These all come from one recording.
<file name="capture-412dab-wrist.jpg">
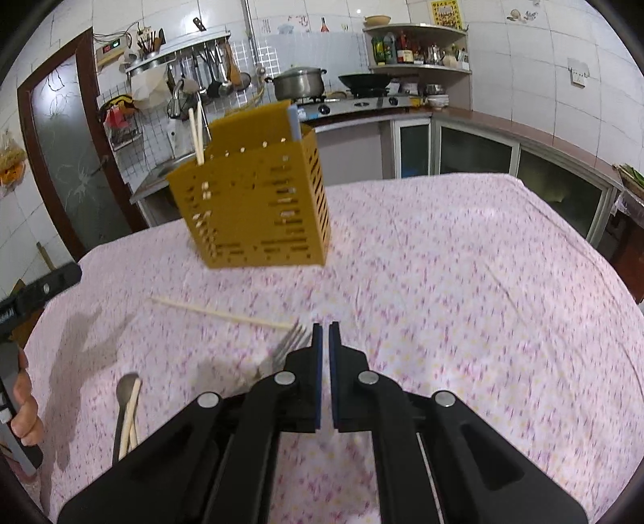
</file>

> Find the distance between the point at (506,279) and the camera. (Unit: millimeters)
196 millimetres.
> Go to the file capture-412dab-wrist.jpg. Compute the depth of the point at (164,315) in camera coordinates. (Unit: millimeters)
231 millimetres.
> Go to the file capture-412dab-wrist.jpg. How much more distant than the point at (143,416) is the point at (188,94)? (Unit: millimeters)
718 millimetres.
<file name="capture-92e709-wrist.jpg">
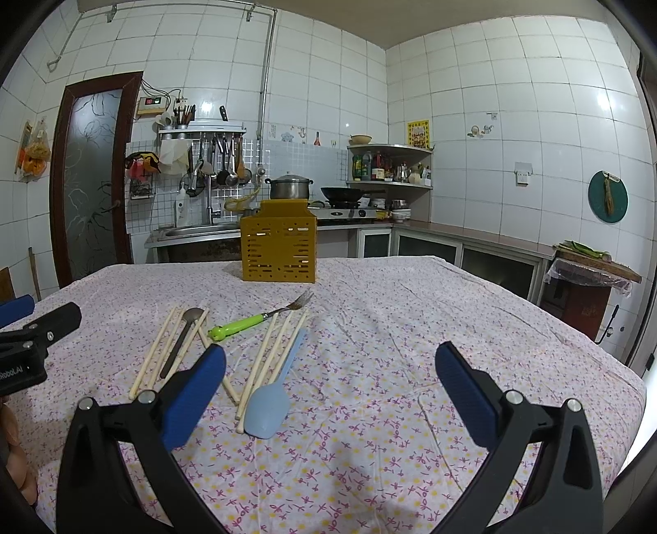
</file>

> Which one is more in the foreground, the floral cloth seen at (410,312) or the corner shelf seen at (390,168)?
The floral cloth.
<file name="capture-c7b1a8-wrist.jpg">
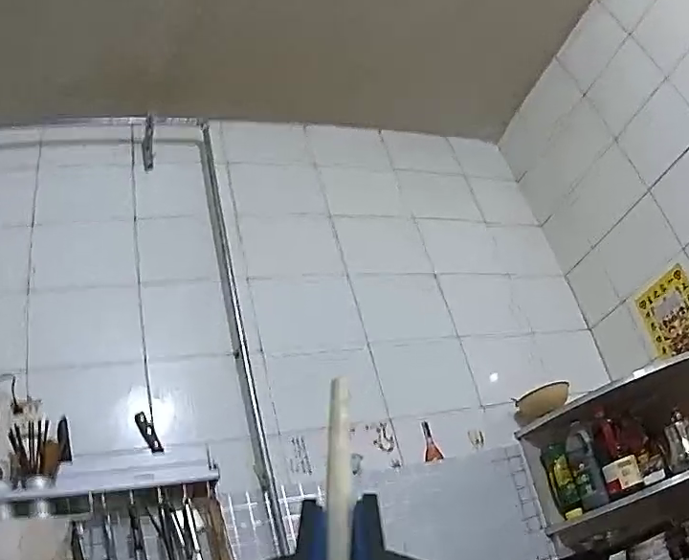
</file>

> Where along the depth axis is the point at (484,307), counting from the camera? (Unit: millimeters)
2028 millimetres.
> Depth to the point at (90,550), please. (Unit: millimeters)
1145 millimetres.
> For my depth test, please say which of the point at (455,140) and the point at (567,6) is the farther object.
The point at (455,140).
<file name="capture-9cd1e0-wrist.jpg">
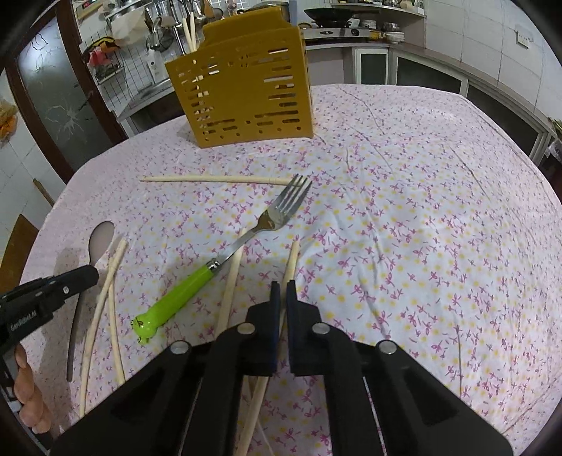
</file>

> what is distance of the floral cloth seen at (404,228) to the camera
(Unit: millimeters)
142 millimetres.
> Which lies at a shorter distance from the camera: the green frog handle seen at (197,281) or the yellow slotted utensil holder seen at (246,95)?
The green frog handle.
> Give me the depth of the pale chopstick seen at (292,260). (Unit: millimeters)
144 millimetres.
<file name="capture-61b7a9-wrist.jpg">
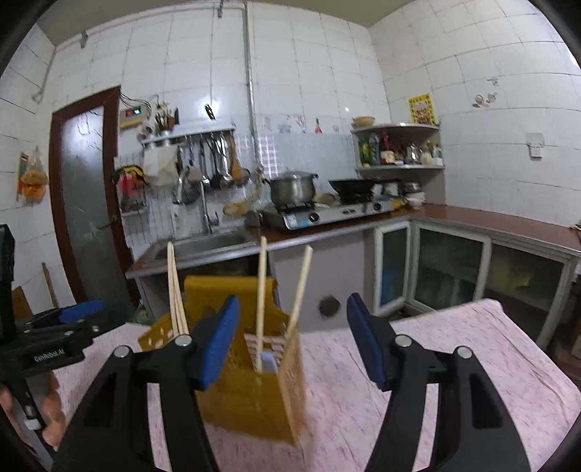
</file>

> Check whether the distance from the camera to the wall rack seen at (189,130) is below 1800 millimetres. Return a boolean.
True
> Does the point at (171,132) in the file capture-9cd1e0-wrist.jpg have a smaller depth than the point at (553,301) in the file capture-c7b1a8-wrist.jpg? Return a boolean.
True
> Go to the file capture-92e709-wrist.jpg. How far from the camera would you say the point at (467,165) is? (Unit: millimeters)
1683 millimetres.
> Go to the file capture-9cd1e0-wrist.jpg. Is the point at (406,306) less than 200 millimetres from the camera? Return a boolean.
True
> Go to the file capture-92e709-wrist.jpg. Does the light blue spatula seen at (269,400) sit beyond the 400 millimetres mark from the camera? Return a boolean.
False
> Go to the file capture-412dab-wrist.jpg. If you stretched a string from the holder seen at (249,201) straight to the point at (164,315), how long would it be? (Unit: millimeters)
158 millimetres.
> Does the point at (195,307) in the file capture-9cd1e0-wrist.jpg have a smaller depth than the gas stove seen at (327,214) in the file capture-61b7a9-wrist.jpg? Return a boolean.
True
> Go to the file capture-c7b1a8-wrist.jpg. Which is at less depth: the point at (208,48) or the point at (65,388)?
The point at (65,388).
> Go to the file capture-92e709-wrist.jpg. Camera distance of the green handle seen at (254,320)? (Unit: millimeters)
327 millimetres.
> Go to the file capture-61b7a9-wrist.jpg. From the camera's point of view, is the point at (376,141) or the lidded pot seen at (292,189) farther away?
The point at (376,141).
